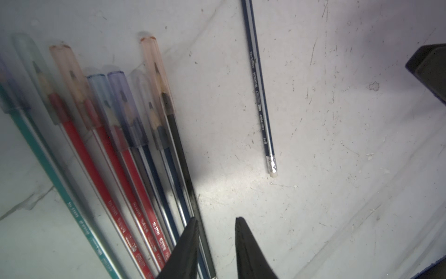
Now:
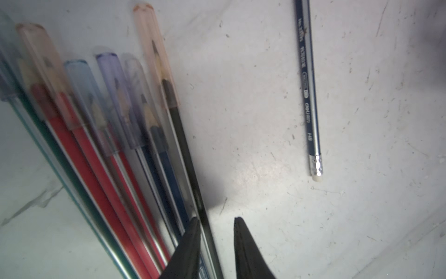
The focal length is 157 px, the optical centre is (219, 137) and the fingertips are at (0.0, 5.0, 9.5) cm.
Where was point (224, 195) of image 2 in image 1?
[197, 192]
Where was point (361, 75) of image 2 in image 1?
[302, 93]
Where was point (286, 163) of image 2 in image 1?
[248, 163]
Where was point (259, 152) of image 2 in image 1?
[225, 155]
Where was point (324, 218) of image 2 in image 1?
[283, 209]
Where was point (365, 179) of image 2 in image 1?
[313, 174]
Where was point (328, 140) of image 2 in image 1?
[280, 143]
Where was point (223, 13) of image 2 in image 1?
[191, 46]
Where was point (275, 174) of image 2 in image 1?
[240, 173]
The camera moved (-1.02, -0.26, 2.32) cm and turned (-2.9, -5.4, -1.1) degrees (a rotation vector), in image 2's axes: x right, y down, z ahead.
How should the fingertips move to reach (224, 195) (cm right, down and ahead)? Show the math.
Same point in image 1: (197, 192)
Lens distortion: small
Corrected for the turn = (197, 192) rotated by (2.9, 5.4, 1.1) degrees = (211, 183)
Parallax in x = 211 - 224 = -13 px
Pixels from centre = 211 - 219 = -8 px
Depth = (focal length · move right - pixels from centre · move ahead) / parallax = (157 · (-1.02) - (-8) · 2.32) / (-13) = (-160.14 - (-18.56)) / (-13) = -141.58 / (-13) = 10.9 cm
Right of the camera ≈ 0.4 cm
Down from the camera ≈ 3.7 cm
Offset = (right, down, depth) - fingertips = (0.4, 3.7, 10.9) - (0.0, 5.0, 9.5) = (0.4, -1.3, 1.4) cm
Would the fingertips close on that exact spot? no
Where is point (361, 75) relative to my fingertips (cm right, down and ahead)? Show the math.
Same point in image 1: (302, 93)
Lens distortion: small
Corrected for the turn = (302, 93) rotated by (2.9, 5.4, 1.1) degrees = (325, 83)
Parallax in x = 325 - 361 = -36 px
Pixels from centre = 325 - 219 = 106 px
Depth = (focal length · move right - pixels from centre · move ahead) / parallax = (157 · (-1.02) - 106 · 2.32) / (-36) = (-160.14 - 245.92) / (-36) = -406.06 / (-36) = 11.3 cm
Right of the camera ≈ 10.3 cm
Down from the camera ≈ -4.2 cm
Offset = (right, down, depth) - fingertips = (10.3, -4.2, 11.3) - (0.0, 5.0, 9.5) = (10.3, -9.2, 1.8) cm
Would the fingertips close on that exact spot? no
